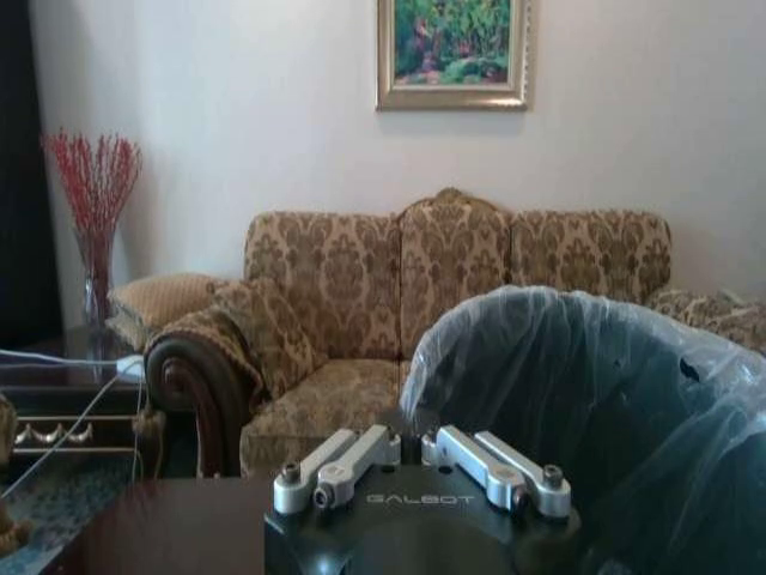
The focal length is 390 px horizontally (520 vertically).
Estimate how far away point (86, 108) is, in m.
2.100
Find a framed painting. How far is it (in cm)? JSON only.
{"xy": [450, 54], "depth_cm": 203.5}
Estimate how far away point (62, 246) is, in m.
2.176
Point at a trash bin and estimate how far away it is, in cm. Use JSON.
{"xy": [644, 404], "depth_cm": 27.1}
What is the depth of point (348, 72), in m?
2.063
